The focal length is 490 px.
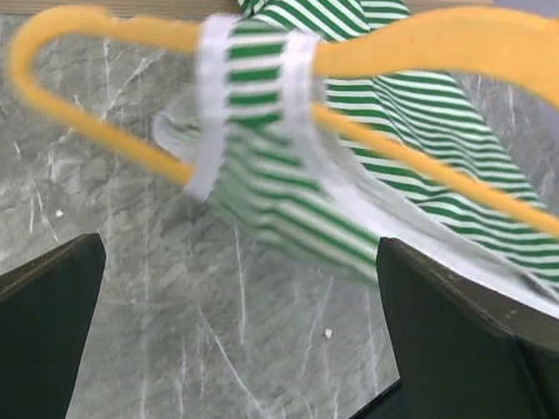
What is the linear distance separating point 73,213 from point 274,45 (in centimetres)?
23.8

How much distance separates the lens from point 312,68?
0.181 meters

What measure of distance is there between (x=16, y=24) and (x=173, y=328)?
0.858ft

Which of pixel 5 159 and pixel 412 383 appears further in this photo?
pixel 5 159

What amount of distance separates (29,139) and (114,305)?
0.451 ft

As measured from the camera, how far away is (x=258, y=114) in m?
0.193

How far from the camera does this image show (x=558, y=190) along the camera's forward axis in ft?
2.072

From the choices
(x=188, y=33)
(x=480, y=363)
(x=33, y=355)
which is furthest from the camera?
(x=188, y=33)

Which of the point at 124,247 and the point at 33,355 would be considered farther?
the point at 124,247

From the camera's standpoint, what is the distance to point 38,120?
353 mm

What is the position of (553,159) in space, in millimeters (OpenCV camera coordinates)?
(353, -65, 640)

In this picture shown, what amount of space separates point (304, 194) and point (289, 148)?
1.07 inches

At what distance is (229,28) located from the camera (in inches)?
7.25

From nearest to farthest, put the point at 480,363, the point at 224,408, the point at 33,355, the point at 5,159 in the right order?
1. the point at 480,363
2. the point at 33,355
3. the point at 5,159
4. the point at 224,408

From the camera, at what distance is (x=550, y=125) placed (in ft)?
2.128

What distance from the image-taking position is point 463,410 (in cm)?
9.0

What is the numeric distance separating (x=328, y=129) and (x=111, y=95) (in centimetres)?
24.9

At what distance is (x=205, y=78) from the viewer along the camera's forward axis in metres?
0.188

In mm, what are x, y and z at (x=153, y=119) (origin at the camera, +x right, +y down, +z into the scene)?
(-104, -74, 396)

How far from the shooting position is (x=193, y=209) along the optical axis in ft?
1.310

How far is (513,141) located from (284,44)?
0.511m

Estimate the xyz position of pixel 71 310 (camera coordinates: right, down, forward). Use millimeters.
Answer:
(-53, 26, 123)

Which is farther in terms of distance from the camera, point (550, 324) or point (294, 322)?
point (294, 322)
